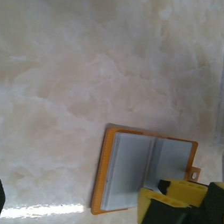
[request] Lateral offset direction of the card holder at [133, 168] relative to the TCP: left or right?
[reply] Right.
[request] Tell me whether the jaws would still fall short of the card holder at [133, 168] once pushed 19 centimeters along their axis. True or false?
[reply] False.
